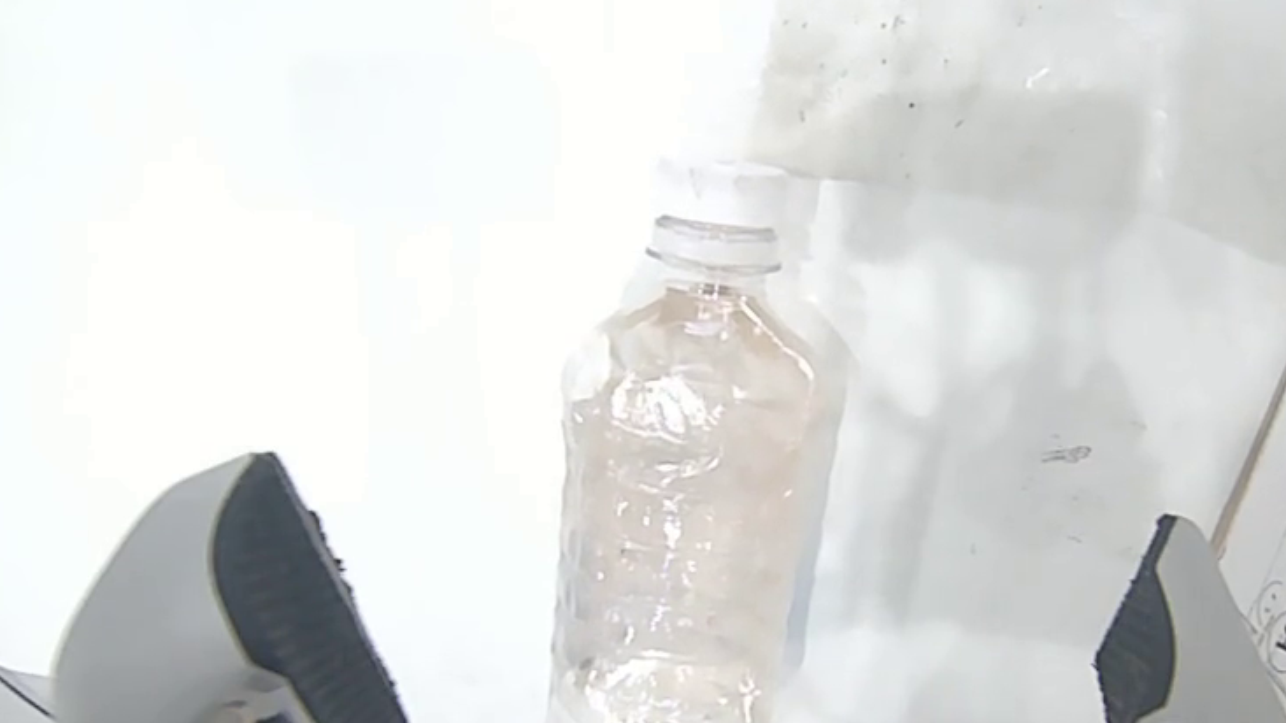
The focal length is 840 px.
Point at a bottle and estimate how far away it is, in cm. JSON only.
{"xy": [695, 399], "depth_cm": 18.7}
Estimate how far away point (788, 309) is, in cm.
22.8
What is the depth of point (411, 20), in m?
0.210
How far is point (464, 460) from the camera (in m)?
0.262
